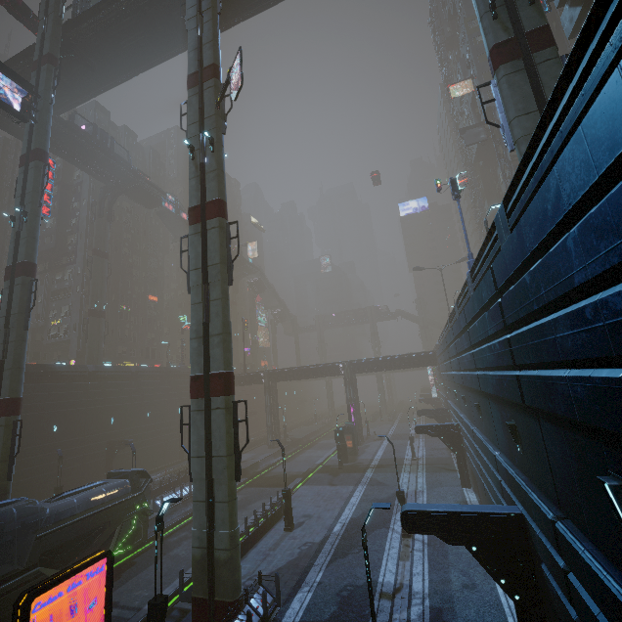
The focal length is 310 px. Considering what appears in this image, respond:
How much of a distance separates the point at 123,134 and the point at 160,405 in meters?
52.4

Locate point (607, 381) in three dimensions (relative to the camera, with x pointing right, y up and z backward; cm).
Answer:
(368, -88, -390)

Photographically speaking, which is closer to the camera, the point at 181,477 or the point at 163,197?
the point at 181,477

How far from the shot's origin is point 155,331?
60198 mm

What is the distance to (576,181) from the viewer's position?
12.5 ft

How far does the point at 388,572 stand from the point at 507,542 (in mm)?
8594

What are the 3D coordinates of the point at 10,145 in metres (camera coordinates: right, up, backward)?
(-56.97, 31.35, -59.05)

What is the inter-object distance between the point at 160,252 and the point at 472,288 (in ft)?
221

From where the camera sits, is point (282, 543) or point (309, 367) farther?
point (309, 367)

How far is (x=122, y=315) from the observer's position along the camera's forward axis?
54.0 m

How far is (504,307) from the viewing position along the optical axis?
7.71 m

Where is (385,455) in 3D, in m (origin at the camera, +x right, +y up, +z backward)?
(9.08, -17.57, -38.09)

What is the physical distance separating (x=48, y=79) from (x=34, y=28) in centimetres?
1390

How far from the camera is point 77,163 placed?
4230 centimetres

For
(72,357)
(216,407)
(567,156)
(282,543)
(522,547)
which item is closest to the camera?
(567,156)

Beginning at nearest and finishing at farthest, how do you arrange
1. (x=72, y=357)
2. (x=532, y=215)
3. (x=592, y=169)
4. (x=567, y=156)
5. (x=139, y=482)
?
(x=592, y=169)
(x=567, y=156)
(x=532, y=215)
(x=139, y=482)
(x=72, y=357)

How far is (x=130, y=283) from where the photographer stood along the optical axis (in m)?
56.5

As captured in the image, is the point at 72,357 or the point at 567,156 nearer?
the point at 567,156

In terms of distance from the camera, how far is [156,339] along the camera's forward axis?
197 ft

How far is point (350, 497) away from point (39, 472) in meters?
30.5

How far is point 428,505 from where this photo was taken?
10.6 m

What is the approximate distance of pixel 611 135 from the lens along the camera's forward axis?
311 cm

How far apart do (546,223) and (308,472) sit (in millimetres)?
36240
